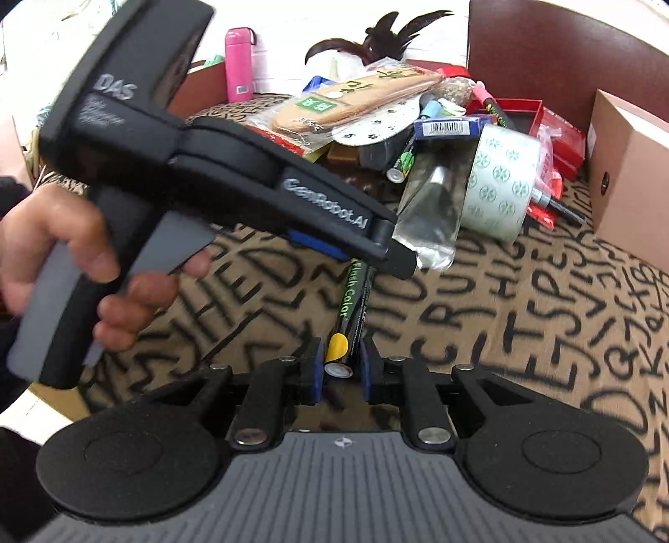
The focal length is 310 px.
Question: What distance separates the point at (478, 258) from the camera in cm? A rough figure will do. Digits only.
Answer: 21

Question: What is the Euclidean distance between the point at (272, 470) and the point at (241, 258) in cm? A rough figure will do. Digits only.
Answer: 19

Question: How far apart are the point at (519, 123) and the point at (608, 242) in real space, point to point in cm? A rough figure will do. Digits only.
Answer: 16

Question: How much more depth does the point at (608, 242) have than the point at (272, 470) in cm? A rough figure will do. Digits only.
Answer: 17

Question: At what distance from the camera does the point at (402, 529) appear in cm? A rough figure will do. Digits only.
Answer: 3

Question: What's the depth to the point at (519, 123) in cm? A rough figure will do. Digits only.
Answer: 27

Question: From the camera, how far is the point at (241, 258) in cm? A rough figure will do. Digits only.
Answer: 22

